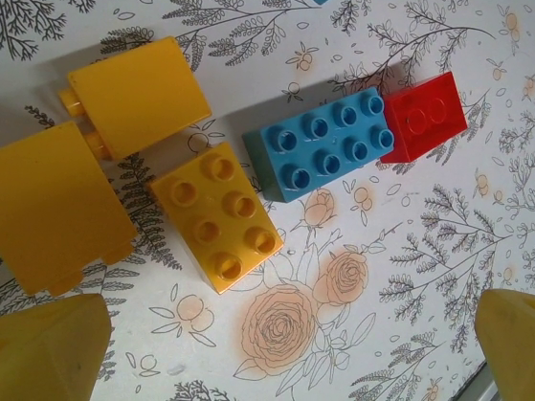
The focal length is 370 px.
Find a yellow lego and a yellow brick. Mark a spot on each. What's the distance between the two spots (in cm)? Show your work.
Yellow lego: pixel (208, 197), depth ≈ 13.3 cm
Yellow brick: pixel (140, 95), depth ≈ 12.6 cm
Offset in the image plane ≈ 4.2 cm
Depth offset = 13.3 - 12.6 = 0.7 cm
Straight-line distance = sqrt(offset in the image plane^2 + depth offset^2) = sqrt(4.2^2 + 0.7^2) = 4.3 cm
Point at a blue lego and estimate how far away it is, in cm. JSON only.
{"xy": [305, 151], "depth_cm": 15.4}
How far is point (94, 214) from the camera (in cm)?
10.6
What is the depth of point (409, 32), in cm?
20.9
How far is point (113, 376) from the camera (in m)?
0.136
